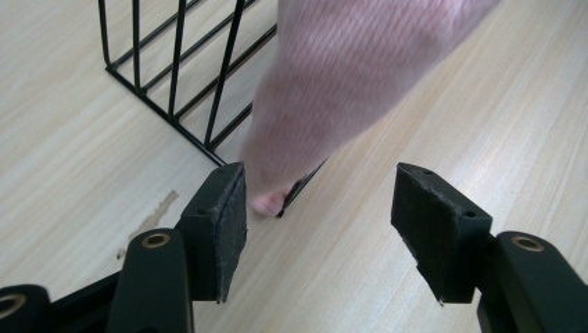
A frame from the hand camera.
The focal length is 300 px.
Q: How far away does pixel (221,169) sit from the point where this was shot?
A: I'd estimate 9.5 centimeters.
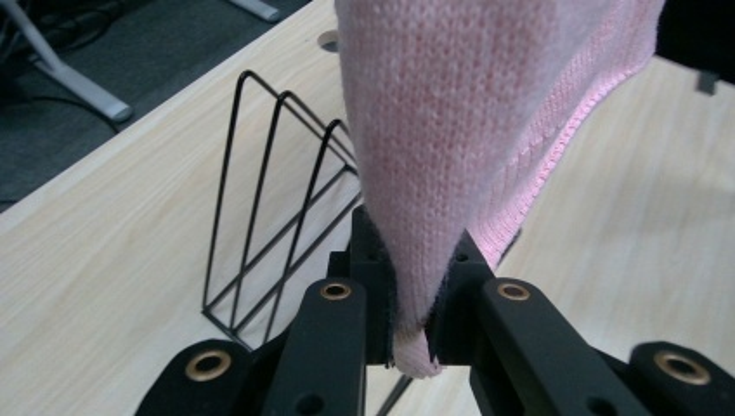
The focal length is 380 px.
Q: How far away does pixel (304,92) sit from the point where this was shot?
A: I'd estimate 44.5 centimeters.
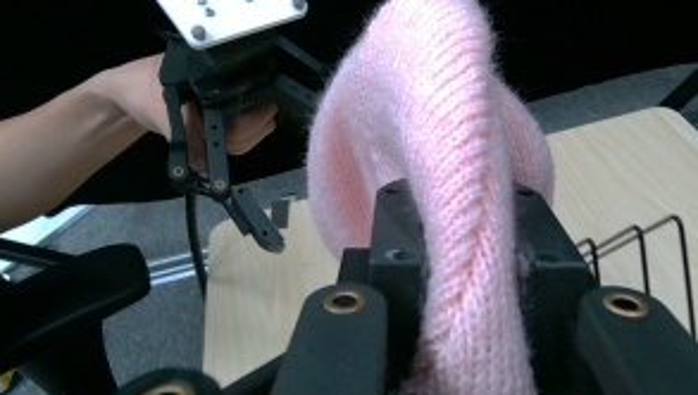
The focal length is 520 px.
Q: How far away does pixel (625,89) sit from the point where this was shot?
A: I'd estimate 152.3 centimeters.
